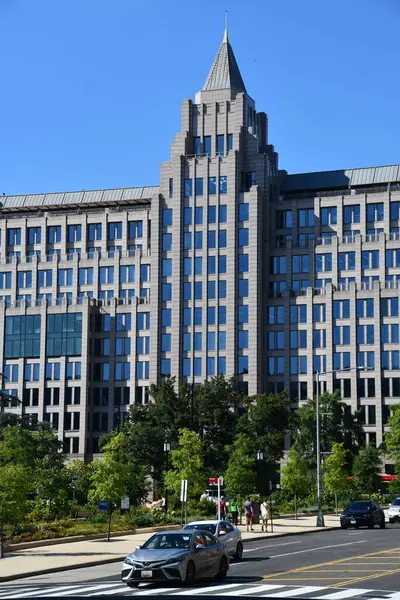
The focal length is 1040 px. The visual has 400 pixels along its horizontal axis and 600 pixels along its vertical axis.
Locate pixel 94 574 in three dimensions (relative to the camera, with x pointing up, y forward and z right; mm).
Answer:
(-8719, 32906, -3351)

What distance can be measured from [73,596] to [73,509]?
31.5 metres

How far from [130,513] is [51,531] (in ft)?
39.8

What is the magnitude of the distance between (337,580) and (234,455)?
46.5 metres

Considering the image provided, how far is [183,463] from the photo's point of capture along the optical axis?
62406 mm

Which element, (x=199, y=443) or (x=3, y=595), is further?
(x=199, y=443)

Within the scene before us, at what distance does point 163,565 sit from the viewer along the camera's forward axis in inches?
1091

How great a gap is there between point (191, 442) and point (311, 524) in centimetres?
988

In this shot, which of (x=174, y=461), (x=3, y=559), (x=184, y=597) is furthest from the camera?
(x=174, y=461)

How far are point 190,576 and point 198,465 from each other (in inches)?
1292

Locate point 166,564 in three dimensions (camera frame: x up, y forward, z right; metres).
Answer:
(-7.08, 27.75, -0.90)

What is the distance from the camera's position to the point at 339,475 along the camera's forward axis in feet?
253

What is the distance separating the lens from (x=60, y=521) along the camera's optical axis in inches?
1948

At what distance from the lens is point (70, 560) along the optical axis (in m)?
36.5

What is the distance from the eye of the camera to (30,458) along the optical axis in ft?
241

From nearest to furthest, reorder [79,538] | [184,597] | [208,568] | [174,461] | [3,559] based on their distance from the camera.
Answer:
[184,597], [208,568], [3,559], [79,538], [174,461]

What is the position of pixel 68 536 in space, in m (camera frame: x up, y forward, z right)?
(-10.49, 45.94, -5.83)

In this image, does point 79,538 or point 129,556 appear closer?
point 129,556

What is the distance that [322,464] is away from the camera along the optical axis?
79.9m

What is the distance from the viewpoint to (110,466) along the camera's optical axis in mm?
47438

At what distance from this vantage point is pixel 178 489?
6053 cm

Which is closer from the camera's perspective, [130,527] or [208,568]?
[208,568]

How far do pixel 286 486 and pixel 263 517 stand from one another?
15962mm
